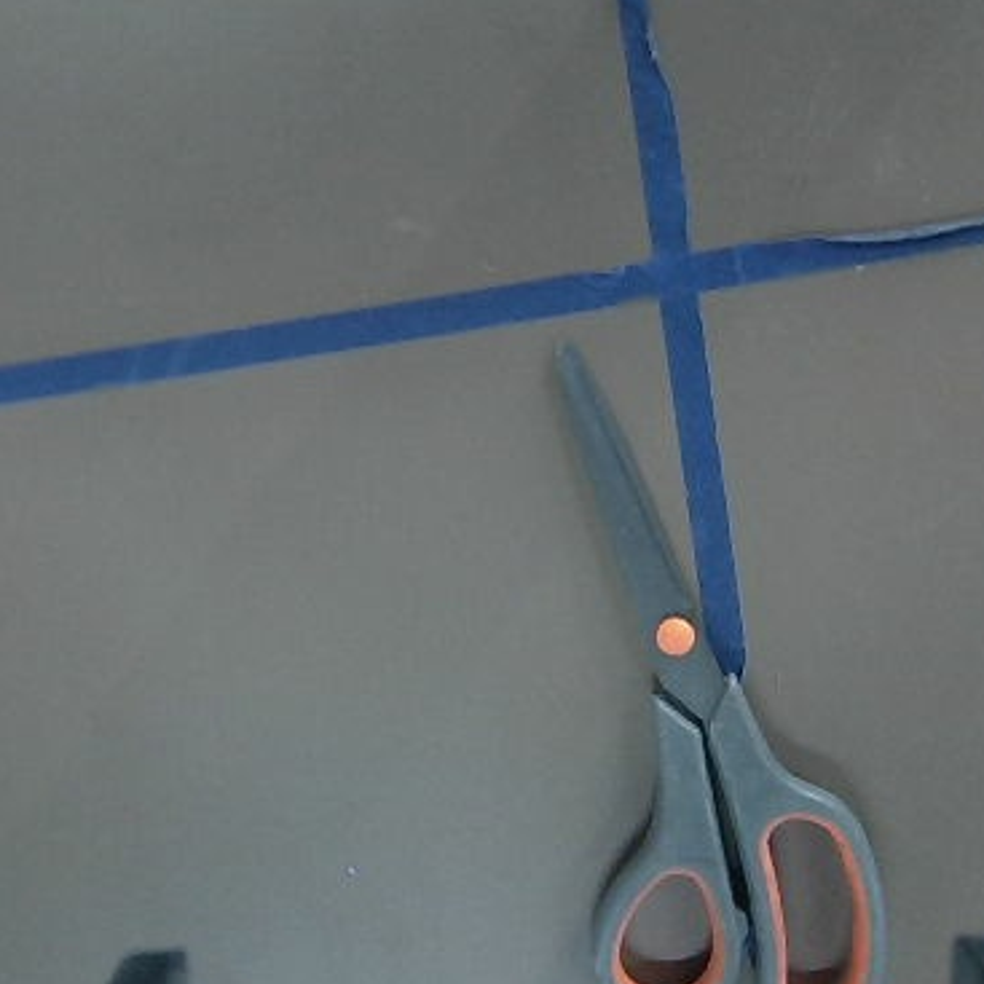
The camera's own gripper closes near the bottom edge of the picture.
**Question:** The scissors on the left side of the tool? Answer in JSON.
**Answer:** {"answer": false}

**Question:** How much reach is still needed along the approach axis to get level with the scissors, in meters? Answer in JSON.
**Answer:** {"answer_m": 0.161}

